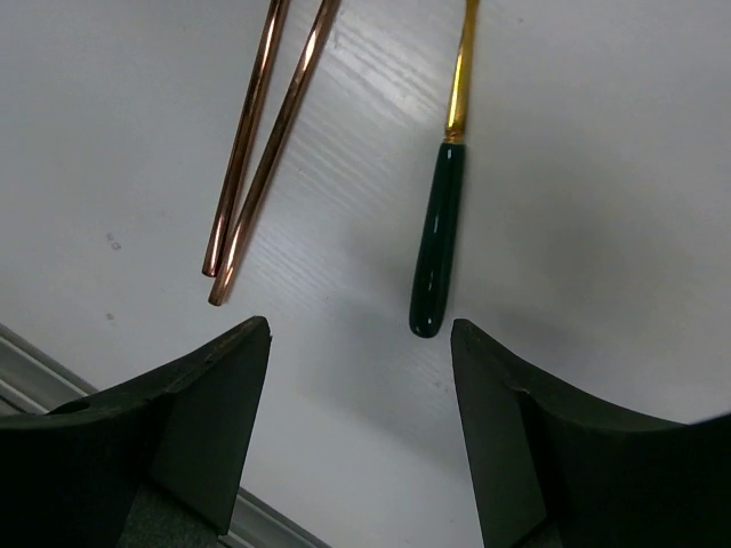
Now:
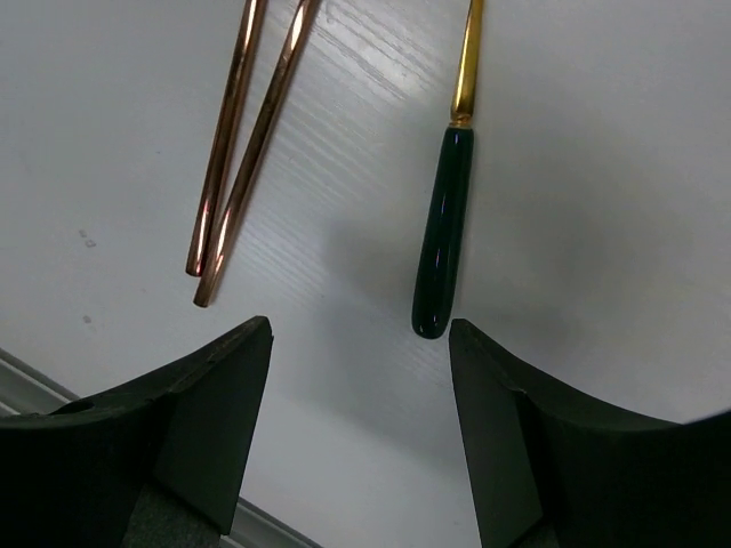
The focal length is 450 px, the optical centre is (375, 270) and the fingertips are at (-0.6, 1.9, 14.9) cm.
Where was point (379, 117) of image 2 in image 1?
[381, 134]
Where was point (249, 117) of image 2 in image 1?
[263, 132]
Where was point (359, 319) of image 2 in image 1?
[361, 319]
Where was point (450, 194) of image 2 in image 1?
[444, 204]
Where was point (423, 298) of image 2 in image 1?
[419, 301]
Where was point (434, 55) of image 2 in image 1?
[430, 78]
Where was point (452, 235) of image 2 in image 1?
[446, 242]
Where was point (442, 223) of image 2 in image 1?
[437, 231]
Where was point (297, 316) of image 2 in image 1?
[303, 316]
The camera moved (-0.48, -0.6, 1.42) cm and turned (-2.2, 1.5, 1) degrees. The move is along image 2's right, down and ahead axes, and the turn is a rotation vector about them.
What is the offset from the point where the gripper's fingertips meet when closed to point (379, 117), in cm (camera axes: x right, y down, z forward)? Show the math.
Same point in image 1: (381, 134)
Lens distortion: small
Corrected for the turn = (381, 134) rotated by (2.2, -1.5, -1) degrees = (367, 115)
Parallax in x = 367 − 379 = -12 px
Pixels from centre = 367 − 375 = -8 px
Depth = (focal length × move right − pixels from centre × move ahead) / parallax = (450 × (-0.48) − (-8) × 1.42) / (-12) = (-216 − (-11.36)) / (-12) = -204.64 / (-12) = 17.1 cm
Right of the camera = (x − centre x) × depth / focal length = (379 − 375) × 17.1 / 450 = 0.2 cm
Down from the camera = (y − centre y) × depth / focal length = (117 − 270) × 17.1 / 450 = -5.8 cm
Offset = (right, down, depth) − fingertips = (0.2, -5.8, 17.1) − (-0.6, 1.9, 14.9) = (0.8, -7.7, 2.2) cm
Would closing now pinch that exact spot? no
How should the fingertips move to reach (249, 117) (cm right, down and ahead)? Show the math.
Same point in image 1: (263, 132)
Lens distortion: small
Corrected for the turn = (263, 132) rotated by (2.2, -1.5, -1) degrees = (246, 114)
Parallax in x = 246 − 249 = -3 px, too small to triangulate
Depth ≈ 16.8 cm
Right of the camera = (x − centre x) × depth / focal length = (249 − 375) × 16.8 / 450 = -4.7 cm
Down from the camera = (y − centre y) × depth / focal length = (117 − 270) × 16.8 / 450 = -5.7 cm
Offset = (right, down, depth) − fingertips = (-4.7, -5.7, 16.8) − (-0.6, 1.9, 14.9) = (-4.1, -7.6, 1.9) cm
Would closing now pinch that exact spot? no
